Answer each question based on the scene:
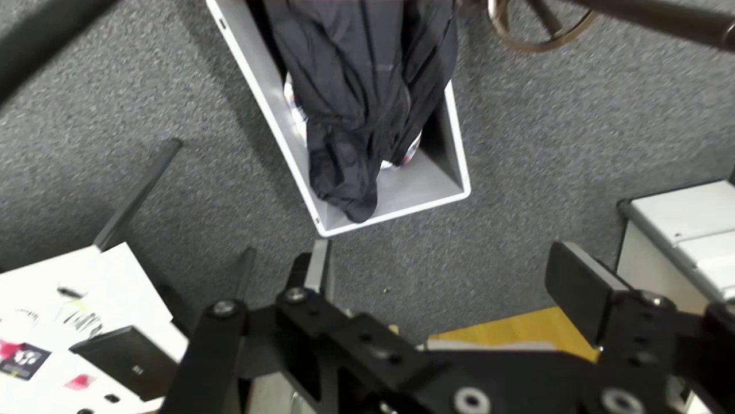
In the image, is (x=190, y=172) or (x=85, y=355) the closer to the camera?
(x=85, y=355)

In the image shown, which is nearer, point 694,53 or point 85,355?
point 85,355

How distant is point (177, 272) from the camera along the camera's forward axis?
206.8cm

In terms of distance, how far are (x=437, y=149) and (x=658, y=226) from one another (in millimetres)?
1333

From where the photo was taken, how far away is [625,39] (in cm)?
149.1

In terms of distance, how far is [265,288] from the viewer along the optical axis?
2.184 meters

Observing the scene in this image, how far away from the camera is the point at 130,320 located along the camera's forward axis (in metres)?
1.195

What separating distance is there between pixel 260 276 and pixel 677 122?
2.101m

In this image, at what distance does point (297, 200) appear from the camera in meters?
1.841

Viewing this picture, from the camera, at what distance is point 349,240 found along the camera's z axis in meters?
2.007

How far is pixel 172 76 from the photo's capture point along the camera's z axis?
1.476 m

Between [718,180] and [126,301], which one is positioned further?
[718,180]

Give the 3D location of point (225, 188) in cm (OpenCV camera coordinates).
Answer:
(-61.4, -7.9, 178.0)

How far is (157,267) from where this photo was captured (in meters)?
2.038

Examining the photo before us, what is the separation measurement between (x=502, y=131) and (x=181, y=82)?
4.306 feet

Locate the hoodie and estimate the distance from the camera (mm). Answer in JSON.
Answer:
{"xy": [356, 75], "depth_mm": 815}

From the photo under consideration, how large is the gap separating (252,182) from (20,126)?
0.910 m

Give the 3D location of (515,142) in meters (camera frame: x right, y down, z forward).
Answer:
(0.677, -0.280, 1.729)
